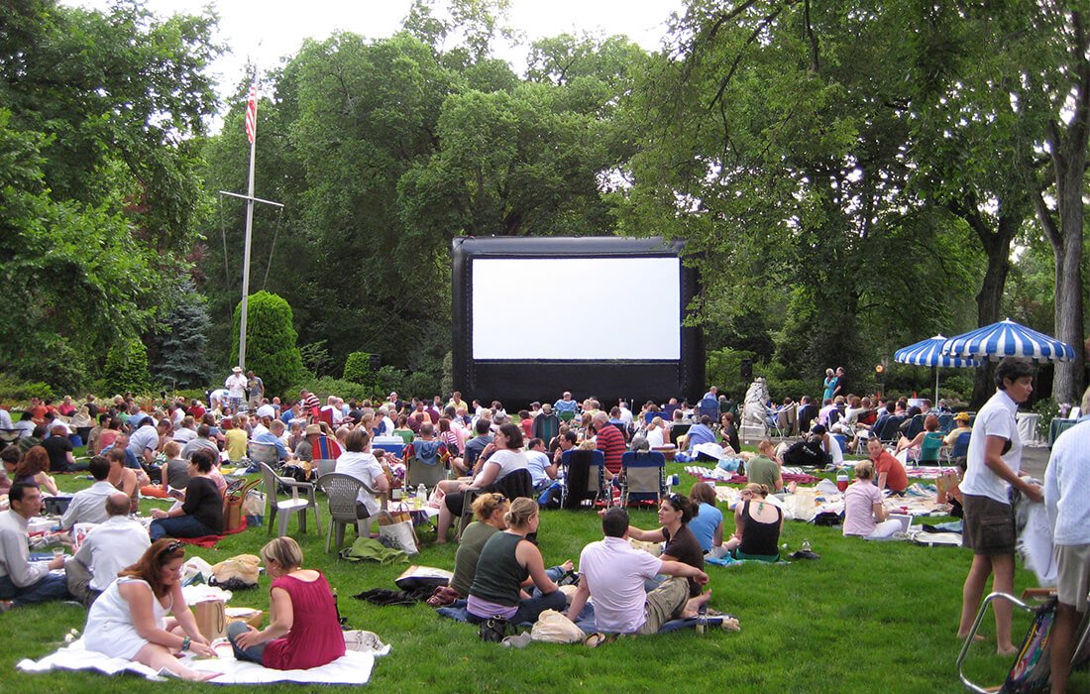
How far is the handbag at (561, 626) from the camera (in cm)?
595.3
